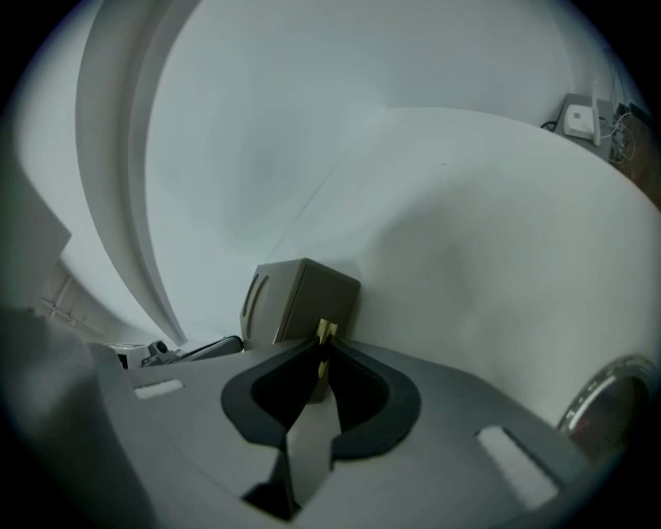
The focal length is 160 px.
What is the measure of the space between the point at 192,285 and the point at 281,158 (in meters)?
0.944

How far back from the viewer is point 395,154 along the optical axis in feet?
0.722

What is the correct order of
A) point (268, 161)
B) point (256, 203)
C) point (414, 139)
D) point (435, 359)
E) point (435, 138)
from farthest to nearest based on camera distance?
point (256, 203) → point (268, 161) → point (414, 139) → point (435, 138) → point (435, 359)

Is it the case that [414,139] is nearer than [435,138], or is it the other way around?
[435,138]

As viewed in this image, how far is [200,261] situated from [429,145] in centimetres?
91.2

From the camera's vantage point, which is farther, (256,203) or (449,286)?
(256,203)

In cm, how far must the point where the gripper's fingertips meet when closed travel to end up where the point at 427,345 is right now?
9.0

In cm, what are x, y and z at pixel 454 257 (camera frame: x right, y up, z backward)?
(10.9, 0.4, -11.3)

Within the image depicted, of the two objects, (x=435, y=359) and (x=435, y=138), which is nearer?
(x=435, y=359)

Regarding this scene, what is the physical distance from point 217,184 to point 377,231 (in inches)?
19.23

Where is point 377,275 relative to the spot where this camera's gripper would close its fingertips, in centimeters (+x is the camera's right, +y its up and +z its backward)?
(6.3, 3.8, -6.9)

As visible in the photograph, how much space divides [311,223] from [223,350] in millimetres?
320

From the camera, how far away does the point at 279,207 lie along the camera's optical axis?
0.473 metres

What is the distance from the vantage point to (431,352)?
0.103 m

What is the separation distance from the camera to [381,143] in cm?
26.2

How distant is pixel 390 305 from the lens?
0.490 feet

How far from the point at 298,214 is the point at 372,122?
0.337 meters

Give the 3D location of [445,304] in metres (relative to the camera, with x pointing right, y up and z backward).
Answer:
(0.096, -0.035, -0.109)

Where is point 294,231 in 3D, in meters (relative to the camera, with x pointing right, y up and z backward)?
(-0.103, 0.092, -0.464)

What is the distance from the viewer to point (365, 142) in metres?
0.317

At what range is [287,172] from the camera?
39.0 cm

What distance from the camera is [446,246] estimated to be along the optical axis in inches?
4.82

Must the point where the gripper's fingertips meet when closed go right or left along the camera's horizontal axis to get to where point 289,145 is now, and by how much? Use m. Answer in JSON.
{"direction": "left", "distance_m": 0.092}

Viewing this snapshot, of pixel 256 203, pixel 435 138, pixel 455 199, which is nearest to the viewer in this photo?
pixel 455 199

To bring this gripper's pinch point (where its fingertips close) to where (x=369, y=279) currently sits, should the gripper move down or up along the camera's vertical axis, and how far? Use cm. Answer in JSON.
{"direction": "up", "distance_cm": 3.2}

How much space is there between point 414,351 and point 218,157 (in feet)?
1.874

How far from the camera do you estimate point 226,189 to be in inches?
15.99
